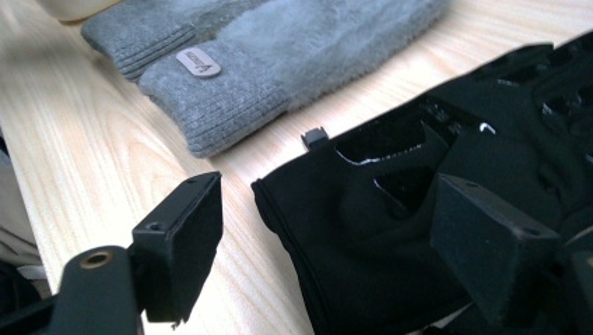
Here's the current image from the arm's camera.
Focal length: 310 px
which farther the surface at (286, 129) vs the black gloves at (390, 231): the surface at (286, 129)
the surface at (481, 133) camera depth: 0.148 m
est. distance the surface at (372, 71) to the black gloves at (390, 231): 0.118 m
the surface at (14, 211) depth from viewpoint: 0.241 m
distance from the surface at (286, 129) to the surface at (571, 120): 0.144 m
